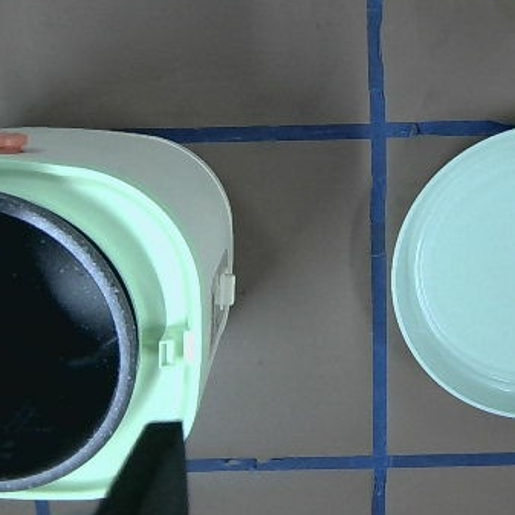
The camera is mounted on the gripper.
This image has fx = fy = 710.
- Which side would I find the small white latch button located at (225, 289) on relative to my fingers, left or right?
- left
- remaining gripper advance to the small white latch button located at (225, 289) in centimetres?
- 23.1 cm
- Is the target, the cooker located at (19, 312), left or right of where the fingers are?
- left
- How far should the end effector advance along its axis to be level with the cooker located at (19, 312) in centimetres?
- 26.1 cm
